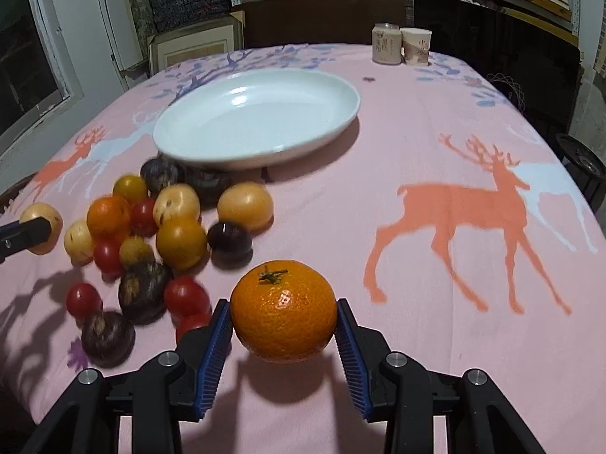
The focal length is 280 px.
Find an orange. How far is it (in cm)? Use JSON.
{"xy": [283, 308], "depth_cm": 9.9}
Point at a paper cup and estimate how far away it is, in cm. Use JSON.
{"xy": [415, 40], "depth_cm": 43.7}
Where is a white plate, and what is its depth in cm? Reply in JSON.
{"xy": [253, 118], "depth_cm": 34.3}
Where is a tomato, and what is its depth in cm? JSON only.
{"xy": [82, 298], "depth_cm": 16.8}
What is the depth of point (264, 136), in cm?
31.0
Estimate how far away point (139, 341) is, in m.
0.166
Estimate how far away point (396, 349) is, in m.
0.146
